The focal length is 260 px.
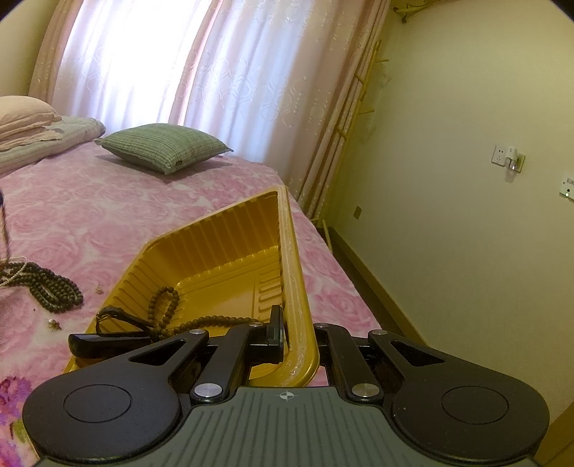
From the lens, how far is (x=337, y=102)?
1.752 meters

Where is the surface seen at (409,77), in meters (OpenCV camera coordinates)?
(0.868, -1.207, 1.465)

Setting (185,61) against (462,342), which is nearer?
(462,342)

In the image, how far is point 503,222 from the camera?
862mm

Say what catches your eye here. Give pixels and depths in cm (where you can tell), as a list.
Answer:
- cream wall (448, 234): 116.6 cm
- black strap (108, 338)

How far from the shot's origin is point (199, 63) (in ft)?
4.731

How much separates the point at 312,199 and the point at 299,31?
1.350 m

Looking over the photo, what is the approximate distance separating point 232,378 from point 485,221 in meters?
1.281

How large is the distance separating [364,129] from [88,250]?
211.2cm

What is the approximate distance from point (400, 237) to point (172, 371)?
1627 millimetres

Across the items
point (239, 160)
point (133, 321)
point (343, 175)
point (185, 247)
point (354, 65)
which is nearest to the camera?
point (133, 321)

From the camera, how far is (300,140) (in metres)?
1.878

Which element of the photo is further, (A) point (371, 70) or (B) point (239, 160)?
(A) point (371, 70)

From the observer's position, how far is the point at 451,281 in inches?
43.76

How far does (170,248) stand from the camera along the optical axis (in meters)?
0.337

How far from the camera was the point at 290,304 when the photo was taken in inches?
4.61

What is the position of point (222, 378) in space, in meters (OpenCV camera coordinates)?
(-0.016, 0.033, 0.061)

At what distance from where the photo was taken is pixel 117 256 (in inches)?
13.99
